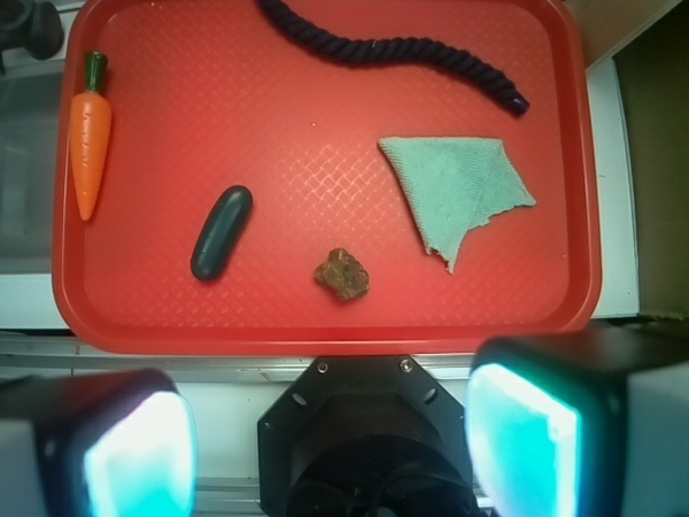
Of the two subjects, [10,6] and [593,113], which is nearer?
[10,6]

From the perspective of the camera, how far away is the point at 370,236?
0.948 feet

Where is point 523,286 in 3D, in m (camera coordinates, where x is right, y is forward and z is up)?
(0.139, 0.295, -0.022)

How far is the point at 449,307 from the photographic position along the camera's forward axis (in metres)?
0.289

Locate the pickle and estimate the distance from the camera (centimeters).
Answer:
(222, 232), 26.5 centimeters

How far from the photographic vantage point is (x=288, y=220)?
0.287 m

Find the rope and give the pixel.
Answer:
[388,48]

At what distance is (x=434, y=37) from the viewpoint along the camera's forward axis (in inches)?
12.05

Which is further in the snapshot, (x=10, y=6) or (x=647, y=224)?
(x=647, y=224)

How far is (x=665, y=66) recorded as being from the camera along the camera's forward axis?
27.3 centimetres

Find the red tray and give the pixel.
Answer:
(330, 322)

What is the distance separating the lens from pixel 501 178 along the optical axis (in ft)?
0.973

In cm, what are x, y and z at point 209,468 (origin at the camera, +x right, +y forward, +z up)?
(-10.1, 27.4, -15.8)

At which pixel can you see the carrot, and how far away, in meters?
(91,136), 0.262 meters

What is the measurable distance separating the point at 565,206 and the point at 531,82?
107 millimetres

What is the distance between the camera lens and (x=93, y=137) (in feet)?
0.863

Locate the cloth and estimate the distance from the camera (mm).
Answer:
(458,191), 290 mm

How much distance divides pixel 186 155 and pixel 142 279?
3.95 inches

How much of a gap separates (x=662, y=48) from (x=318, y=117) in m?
0.279

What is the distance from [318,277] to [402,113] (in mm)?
146

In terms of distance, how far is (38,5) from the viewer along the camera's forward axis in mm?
262
